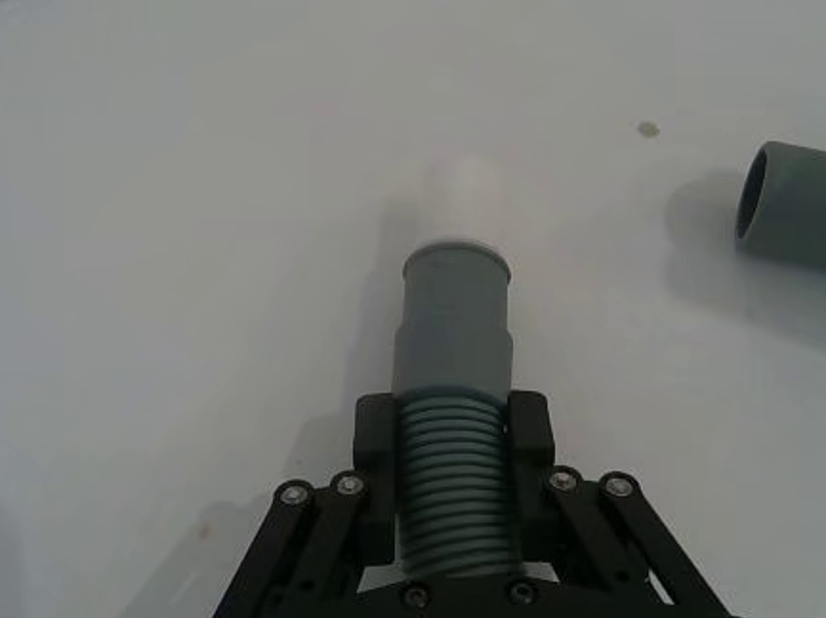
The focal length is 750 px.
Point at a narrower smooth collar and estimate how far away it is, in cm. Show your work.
Position in the image: (456, 315)
Opposite edges: (402, 315), (506, 323)
Span in the image = sqrt((506 - 402)**2 + (323 - 315)**2) = 104 px
True span ~ 2.2 cm
Distance = focal length * true span / span in the image = 750 * 2.2 / 104 = 15.9 cm
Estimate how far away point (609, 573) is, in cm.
11.7
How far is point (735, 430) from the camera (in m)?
0.155
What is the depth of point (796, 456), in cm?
15.4
